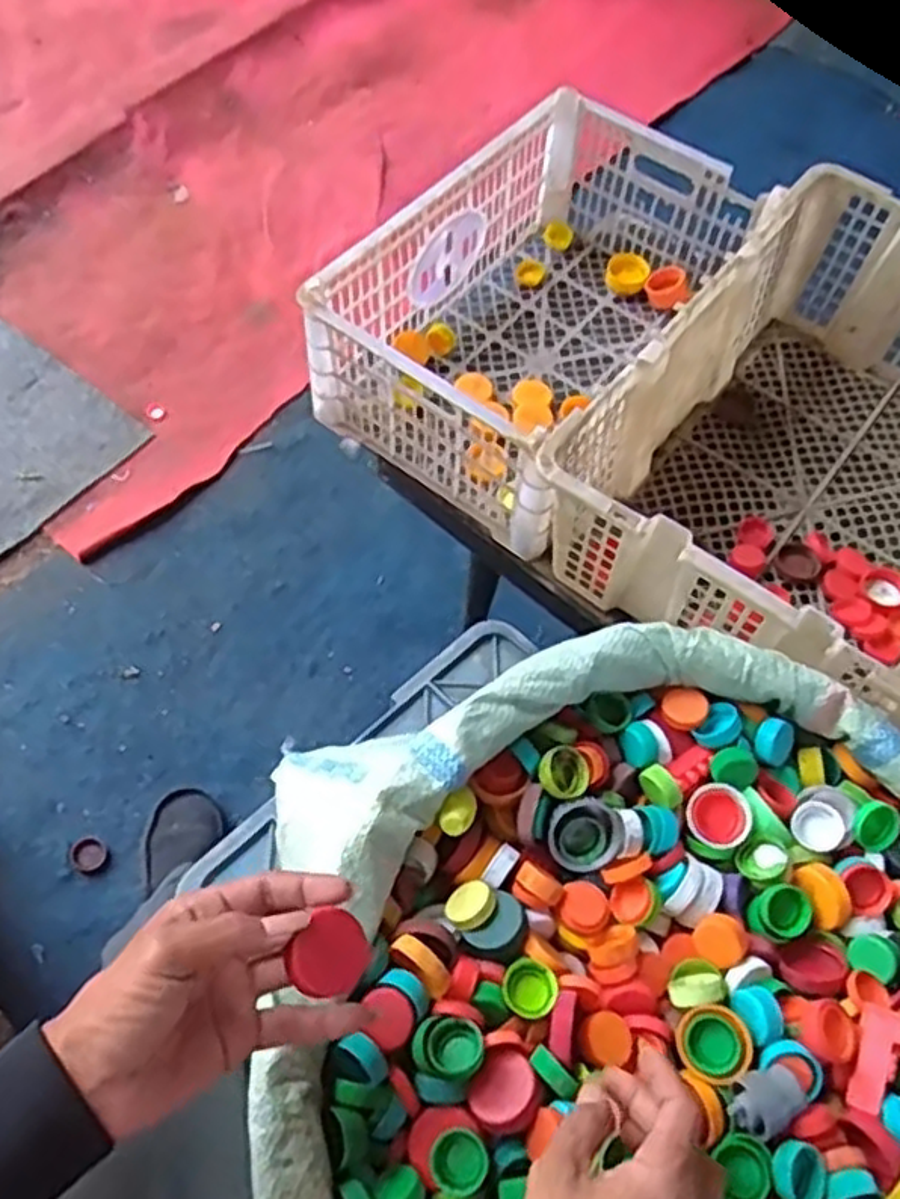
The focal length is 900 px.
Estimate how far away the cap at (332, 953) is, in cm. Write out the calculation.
Edges: (327, 906), (327, 999)
Physical size ≈ 4.4 cm
Size in pixels = 999 − 906 = 93 px
Depth = focal length × physical size / size in pixels = 900 × 4.4 / 93 = 42.6 cm
